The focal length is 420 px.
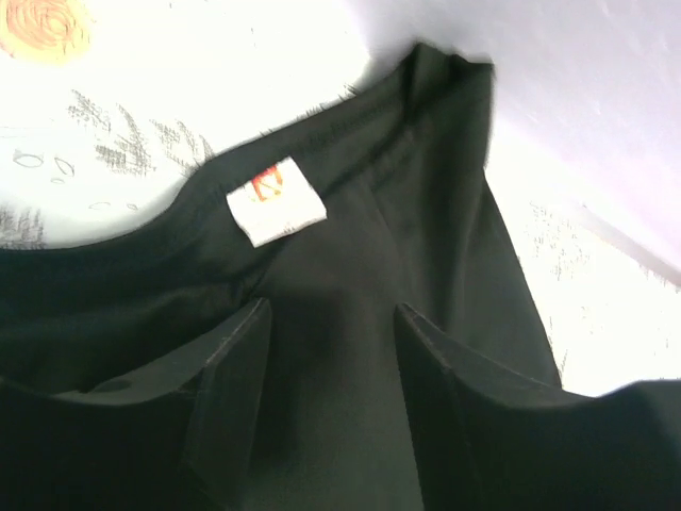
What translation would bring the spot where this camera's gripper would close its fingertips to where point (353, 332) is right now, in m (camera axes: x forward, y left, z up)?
(0.003, -0.009, -0.009)

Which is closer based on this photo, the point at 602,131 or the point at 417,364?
the point at 417,364

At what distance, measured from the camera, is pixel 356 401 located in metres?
0.152

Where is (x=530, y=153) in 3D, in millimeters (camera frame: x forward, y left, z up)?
(228, -109, 58)

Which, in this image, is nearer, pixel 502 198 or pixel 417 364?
pixel 417 364

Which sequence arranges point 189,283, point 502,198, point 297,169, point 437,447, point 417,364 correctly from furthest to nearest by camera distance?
point 502,198 → point 297,169 → point 189,283 → point 417,364 → point 437,447

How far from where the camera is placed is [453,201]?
0.177 meters

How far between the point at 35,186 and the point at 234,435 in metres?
0.090

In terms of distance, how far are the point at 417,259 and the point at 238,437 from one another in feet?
0.336

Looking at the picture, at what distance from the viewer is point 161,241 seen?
11.9 cm

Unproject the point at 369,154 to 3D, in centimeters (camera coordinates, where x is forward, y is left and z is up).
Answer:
(16.3, -1.5, 4.1)

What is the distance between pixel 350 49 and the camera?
0.167m

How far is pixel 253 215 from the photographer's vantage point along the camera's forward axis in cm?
13.7

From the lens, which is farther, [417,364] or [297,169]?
[297,169]

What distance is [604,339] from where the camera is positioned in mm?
273

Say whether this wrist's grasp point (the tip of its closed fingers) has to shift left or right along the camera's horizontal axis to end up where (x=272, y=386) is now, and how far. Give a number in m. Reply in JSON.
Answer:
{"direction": "left", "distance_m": 0.018}

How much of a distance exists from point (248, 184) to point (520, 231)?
0.155m

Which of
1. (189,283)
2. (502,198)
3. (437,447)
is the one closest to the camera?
(437,447)

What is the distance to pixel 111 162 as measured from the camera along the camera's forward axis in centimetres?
12.7

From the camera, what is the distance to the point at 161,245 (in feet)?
0.388

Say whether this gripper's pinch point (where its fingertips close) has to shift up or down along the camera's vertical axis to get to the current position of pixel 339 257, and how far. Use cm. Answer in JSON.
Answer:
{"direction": "up", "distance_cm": 1.9}

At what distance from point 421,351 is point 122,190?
0.333ft

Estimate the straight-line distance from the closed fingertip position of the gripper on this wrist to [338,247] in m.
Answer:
0.023

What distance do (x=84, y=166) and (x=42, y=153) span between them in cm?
1.1

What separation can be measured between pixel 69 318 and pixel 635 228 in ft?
1.099

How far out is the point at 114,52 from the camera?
0.128 metres

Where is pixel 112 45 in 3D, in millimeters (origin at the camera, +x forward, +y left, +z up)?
(127, 68, 66)
